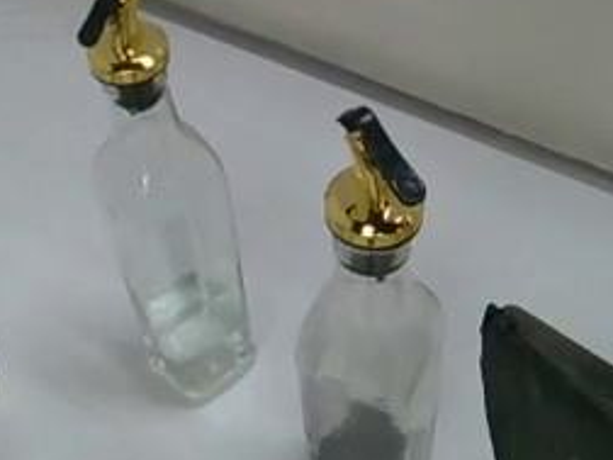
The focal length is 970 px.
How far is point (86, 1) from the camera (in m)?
0.847
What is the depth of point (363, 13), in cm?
72.8
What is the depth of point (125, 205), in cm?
46.1
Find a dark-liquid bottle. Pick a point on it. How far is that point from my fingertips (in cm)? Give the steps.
Where the fingertips would meet: pixel (233, 331), depth ≈ 14.9 cm
Dark-liquid bottle: pixel (368, 376), depth ≈ 38.8 cm
Ahead = object depth − fingertip depth = 38.8 − 14.9 = 23.9 cm
Right of the fingertips ≈ 4.6 cm
Down from the fingertips ≈ 4.9 cm
Total distance = √(ahead² + right² + down²) = √(23.9² + 4.6² + 4.9²) = 24.8 cm
